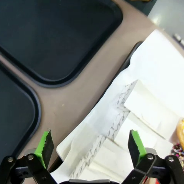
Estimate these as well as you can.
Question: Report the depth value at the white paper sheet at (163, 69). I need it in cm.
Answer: 26.0 cm from the camera.

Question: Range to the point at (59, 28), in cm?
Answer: I'd estimate 26.9 cm.

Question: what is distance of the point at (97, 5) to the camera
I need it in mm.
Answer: Close to 278 mm.

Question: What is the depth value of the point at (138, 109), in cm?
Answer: 22.0 cm or so.

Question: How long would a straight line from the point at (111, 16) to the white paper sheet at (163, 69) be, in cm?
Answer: I get 15.8 cm.

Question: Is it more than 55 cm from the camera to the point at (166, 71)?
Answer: no

